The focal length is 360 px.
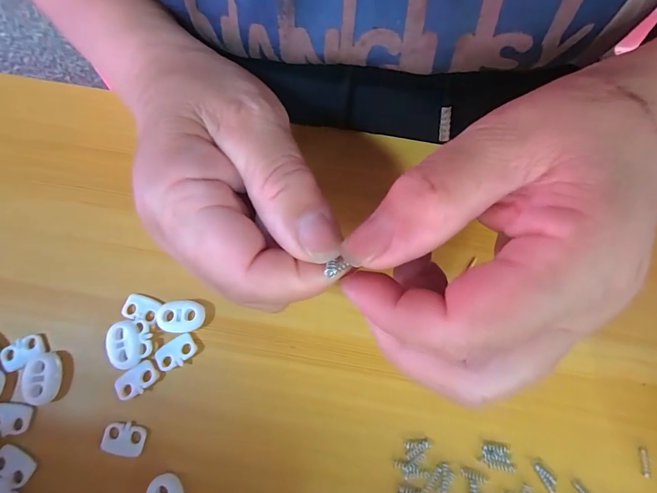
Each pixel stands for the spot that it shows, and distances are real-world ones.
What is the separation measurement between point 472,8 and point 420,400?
0.542 feet

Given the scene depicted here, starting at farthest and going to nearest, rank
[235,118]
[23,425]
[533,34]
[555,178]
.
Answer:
[23,425] → [533,34] → [235,118] → [555,178]

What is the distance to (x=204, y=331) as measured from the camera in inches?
6.86

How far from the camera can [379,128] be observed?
0.645 ft

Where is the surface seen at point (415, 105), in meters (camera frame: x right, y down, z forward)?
(0.046, -0.075, 0.188)

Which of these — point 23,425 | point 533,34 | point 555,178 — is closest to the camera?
point 555,178

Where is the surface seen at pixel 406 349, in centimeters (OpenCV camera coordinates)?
(2.5, 3.3, 11.2)

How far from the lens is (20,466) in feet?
0.510

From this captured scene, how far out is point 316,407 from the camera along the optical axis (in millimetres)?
168

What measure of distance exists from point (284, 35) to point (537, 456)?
0.218 m

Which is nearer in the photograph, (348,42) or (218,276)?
(218,276)

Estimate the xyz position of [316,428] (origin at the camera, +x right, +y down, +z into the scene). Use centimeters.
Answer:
(-0.6, 8.5, 16.6)

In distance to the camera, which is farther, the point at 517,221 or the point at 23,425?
the point at 23,425

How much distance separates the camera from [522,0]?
0.130m

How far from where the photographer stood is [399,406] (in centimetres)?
16.6

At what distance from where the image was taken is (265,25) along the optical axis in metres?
0.151

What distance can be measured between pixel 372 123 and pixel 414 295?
12.5 centimetres

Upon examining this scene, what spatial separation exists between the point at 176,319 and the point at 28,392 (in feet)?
0.231

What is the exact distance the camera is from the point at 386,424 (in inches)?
6.48

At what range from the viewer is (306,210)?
0.367 feet

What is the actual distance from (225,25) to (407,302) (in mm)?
149

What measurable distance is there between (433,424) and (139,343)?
0.142 metres

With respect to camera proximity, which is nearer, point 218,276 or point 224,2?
point 218,276
